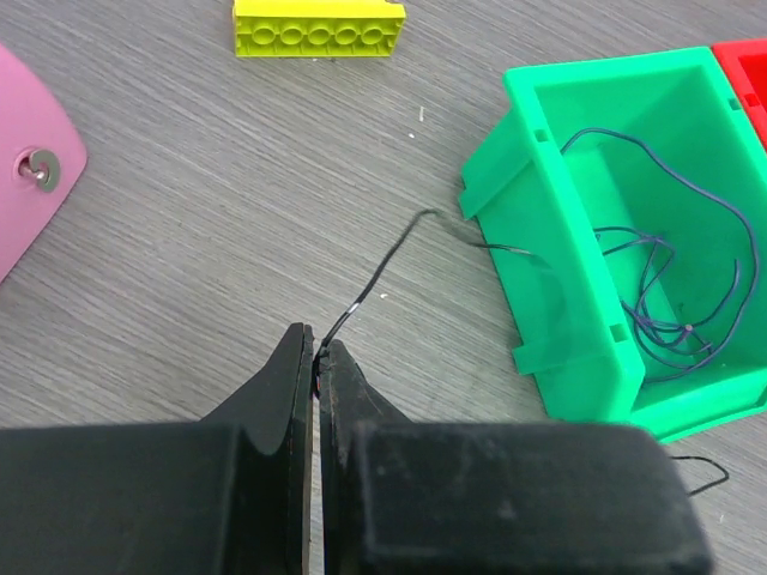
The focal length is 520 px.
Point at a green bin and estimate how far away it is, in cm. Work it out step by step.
Position in the image: (544, 194)
Opposite edges: (583, 62), (712, 425)
Apparent span = √((712 - 583)² + (425 - 62)²) = 385 px
Actual span ≈ 18.4 cm
Depth = focal length × actual span / apparent span = 520 × 18.4 / 385 = 24.9 cm
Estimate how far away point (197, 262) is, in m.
0.262
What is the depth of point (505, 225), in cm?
26.7
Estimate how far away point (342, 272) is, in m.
0.274
